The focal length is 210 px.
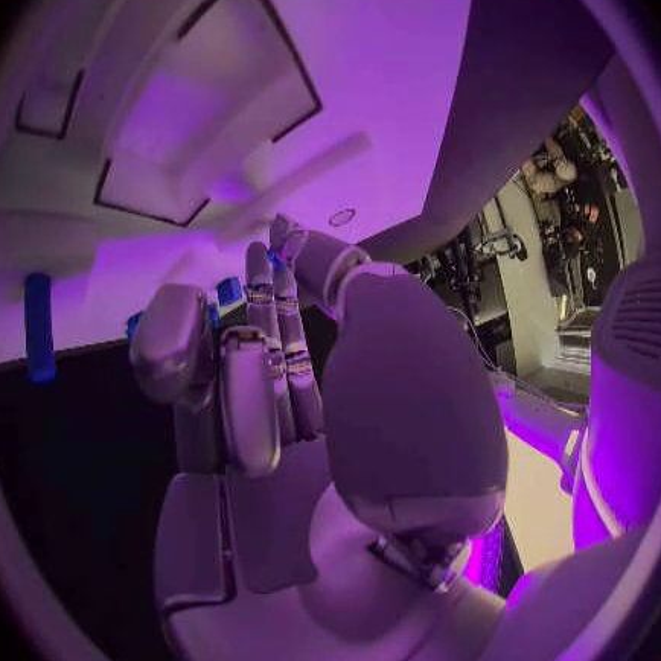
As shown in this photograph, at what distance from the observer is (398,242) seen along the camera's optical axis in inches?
12.86

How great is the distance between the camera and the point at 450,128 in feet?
0.30

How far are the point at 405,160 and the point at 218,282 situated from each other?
0.18m

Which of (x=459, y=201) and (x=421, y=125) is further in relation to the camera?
(x=459, y=201)

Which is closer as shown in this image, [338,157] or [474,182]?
[338,157]

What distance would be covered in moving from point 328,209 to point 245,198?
6.1 cm

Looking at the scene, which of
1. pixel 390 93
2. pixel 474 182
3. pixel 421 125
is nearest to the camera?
pixel 390 93

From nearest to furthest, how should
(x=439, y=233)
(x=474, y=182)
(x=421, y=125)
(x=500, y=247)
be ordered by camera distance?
(x=421, y=125) < (x=474, y=182) < (x=439, y=233) < (x=500, y=247)

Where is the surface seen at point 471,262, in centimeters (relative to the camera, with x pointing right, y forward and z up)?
(42.0, 51.0, 15.8)

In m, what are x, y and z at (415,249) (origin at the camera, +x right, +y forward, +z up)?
(0.192, 0.425, 0.147)

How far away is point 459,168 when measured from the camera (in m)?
0.14

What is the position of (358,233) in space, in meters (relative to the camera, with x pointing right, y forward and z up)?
(0.031, 0.216, 0.086)

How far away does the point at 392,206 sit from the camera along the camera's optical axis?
17.6 cm

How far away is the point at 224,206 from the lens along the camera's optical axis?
9.6 centimetres

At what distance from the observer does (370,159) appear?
4.05 inches

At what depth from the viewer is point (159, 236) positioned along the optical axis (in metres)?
0.09

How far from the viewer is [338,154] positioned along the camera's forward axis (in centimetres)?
9.1

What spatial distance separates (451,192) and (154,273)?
30.0cm

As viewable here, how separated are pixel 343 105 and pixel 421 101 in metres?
0.04

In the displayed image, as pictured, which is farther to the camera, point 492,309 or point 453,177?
point 492,309

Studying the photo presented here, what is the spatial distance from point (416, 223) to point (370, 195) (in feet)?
0.49

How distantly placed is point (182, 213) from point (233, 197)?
3.8 cm

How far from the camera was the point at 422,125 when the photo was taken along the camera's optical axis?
86 mm
